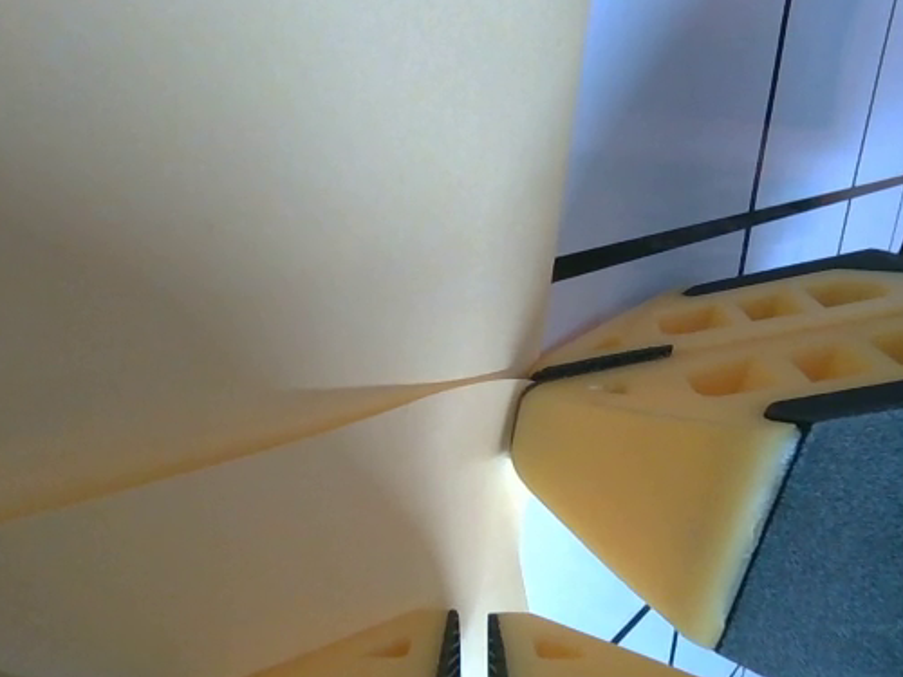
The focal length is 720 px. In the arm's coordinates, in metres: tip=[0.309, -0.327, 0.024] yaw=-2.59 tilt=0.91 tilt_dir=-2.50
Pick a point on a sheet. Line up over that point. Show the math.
Sheet: at (215, 217)
Where the gripper would land: (403, 603)
Offset right in the image ≈ -0.021 m
Offset up in the image ≈ 0.056 m
Image right, in the arm's axes = (cos(yaw), sin(yaw)) = (cos(-2.59), sin(-2.59)) = (-0.852, -0.524)
Image up, in the arm's axes = (-sin(yaw), cos(yaw)) = (0.524, -0.852)
Move = offset right × image right + offset up × image up = -0.021 × (-0.852, -0.524) + 0.056 × (0.524, -0.852) = (0.047, -0.037) m
Goal = tip + move = (0.309, -0.327) + (0.047, -0.037) = (0.356, -0.364) m
Distance to move = √(0.047² + (-0.037)²) = 0.060 m
Lined up to begin with (within 0.02 m)? 0.060 ≥ 0.02, so no
